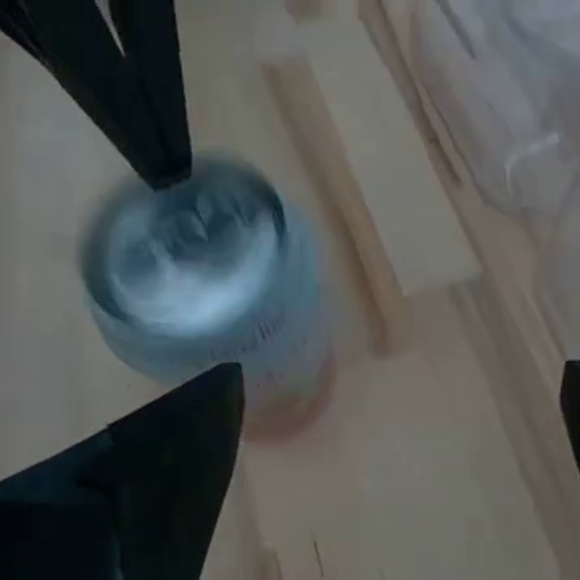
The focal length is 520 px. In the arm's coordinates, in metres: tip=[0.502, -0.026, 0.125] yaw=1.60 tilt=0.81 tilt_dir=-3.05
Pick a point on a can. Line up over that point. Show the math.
Can: pixel (198, 255)
Where the gripper would land: (384, 465)
Gap right in the image ≈ -0.044 m
Gap up in the image ≈ 0.031 m
Image right, in the arm's axes = (cos(yaw), sin(yaw)) = (cos(1.60), sin(1.60)) = (-0.029, 1.000)
Image up, in the arm's axes = (-sin(yaw), cos(yaw)) = (-1.000, -0.029)
Move = gap right · image right + gap up · image up = -0.044 · (-0.029, 1.000) + 0.031 · (-1.000, -0.029) = (-0.030, -0.045) m
New position = tip + move = (0.502, -0.026) + (-0.030, -0.045) = (0.472, -0.071) m
Distance to move = √((-0.030)² + (-0.045)²) = 0.054 m
Lined up to begin with (within 0.02 m)? 0.054 ≥ 0.02, so no
